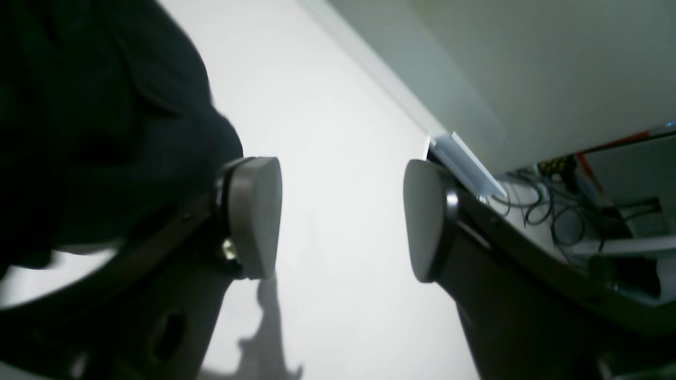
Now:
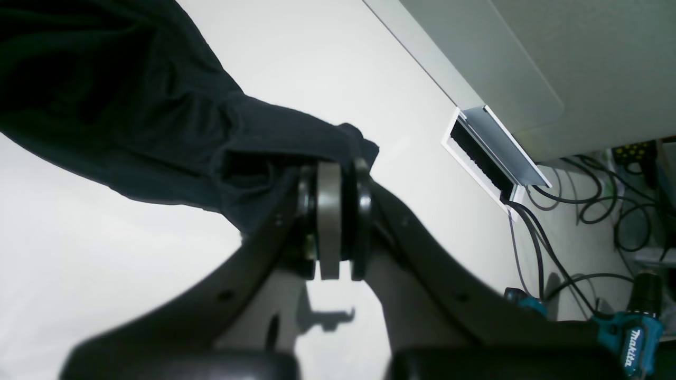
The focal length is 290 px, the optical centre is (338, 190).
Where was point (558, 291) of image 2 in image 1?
hidden
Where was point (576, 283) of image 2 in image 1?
hidden
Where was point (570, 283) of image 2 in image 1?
hidden
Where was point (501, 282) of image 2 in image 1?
hidden
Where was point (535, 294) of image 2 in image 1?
hidden
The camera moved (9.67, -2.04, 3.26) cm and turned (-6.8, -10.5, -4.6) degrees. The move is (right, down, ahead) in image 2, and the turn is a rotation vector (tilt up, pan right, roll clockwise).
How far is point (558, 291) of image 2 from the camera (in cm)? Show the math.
In image 1: hidden, so can't triangulate
Depth by eye: about 60.2 cm
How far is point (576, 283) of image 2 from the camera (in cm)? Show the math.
In image 1: hidden, so can't triangulate
Depth by eye: about 64.1 cm
